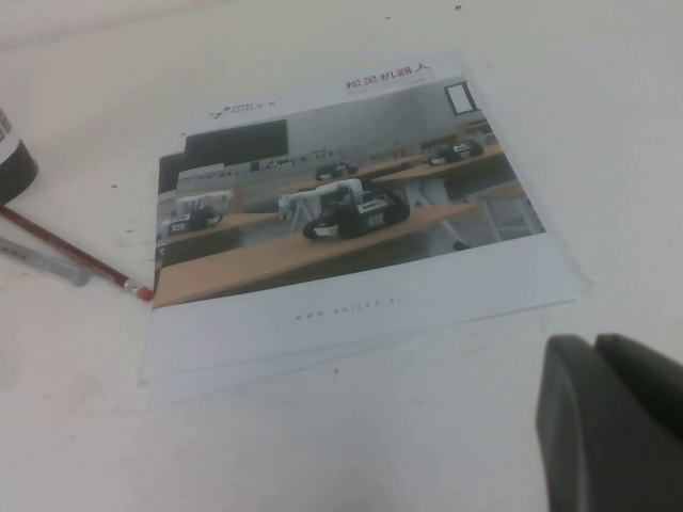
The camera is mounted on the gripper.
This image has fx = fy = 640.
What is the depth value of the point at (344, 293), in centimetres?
33.3 centimetres
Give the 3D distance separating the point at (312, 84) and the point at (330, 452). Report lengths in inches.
13.4 inches
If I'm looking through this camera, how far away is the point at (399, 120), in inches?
17.7 inches
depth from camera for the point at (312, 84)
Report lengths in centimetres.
52.3 centimetres
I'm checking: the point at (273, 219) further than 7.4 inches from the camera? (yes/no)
yes
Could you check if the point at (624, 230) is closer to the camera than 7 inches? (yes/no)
no
